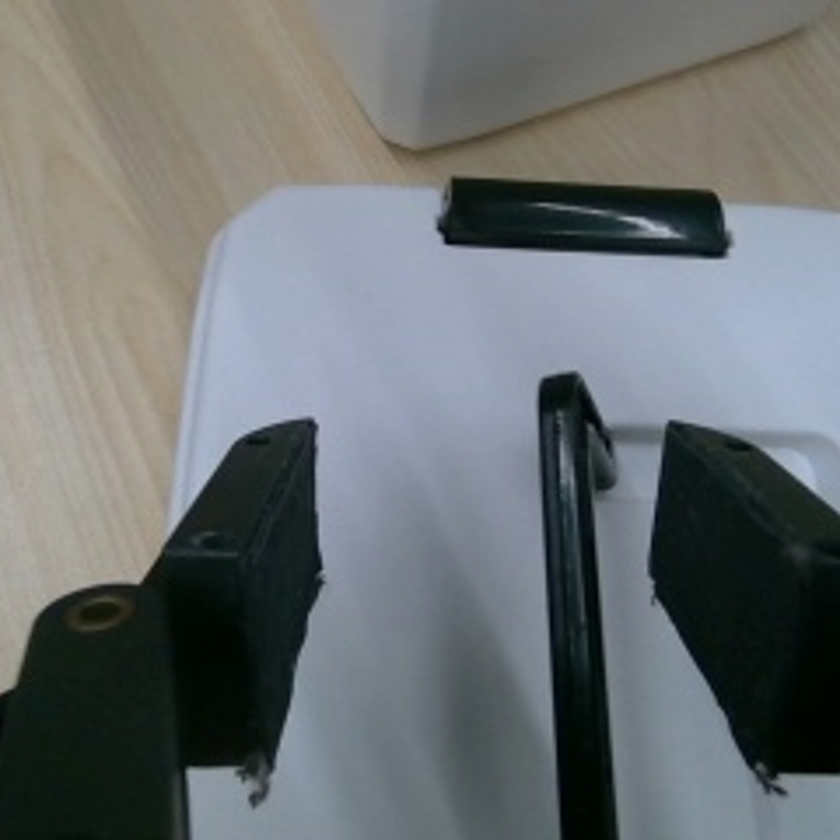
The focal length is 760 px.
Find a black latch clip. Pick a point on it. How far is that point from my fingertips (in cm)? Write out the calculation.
Where the fingertips would meet: at (471, 478), depth ≈ 11.2 cm
Black latch clip: at (582, 211), depth ≈ 18.5 cm
Forward = object depth - fingertip depth = 18.5 - 11.2 = 7.3 cm
Right of the fingertips ≈ 3.3 cm
Down from the fingertips ≈ -6.0 cm
Distance = √(forward² + right² + down²) = √(7.3² + 3.3² + (-6.0)²) = 10.0 cm
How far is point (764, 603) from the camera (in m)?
0.076
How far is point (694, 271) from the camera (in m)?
0.186
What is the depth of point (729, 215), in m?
0.192
